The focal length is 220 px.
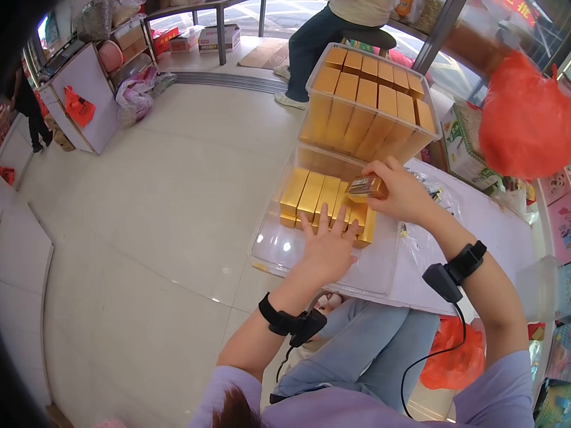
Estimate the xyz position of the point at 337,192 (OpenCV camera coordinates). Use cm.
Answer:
(10.9, -4.6, 44.9)

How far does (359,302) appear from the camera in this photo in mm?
581

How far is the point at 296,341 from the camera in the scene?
0.31m

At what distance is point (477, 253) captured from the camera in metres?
0.21

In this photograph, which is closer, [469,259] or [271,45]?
[469,259]

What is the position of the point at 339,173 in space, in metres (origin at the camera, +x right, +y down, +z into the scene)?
(0.126, -0.097, 0.503)

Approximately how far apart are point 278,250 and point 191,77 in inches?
69.22

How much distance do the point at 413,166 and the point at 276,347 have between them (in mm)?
619

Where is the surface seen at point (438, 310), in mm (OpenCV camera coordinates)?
(407, 266, 444)

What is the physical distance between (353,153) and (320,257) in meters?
0.25

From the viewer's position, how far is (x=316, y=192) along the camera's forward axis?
1.470 feet

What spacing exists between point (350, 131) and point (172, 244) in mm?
922

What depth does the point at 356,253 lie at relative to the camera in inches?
19.68

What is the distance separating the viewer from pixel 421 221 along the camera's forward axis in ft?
0.89

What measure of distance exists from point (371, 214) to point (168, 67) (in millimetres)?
2712

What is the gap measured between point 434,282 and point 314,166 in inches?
14.45

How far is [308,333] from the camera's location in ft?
1.00

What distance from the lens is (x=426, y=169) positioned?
590mm

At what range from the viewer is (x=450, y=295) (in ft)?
0.77
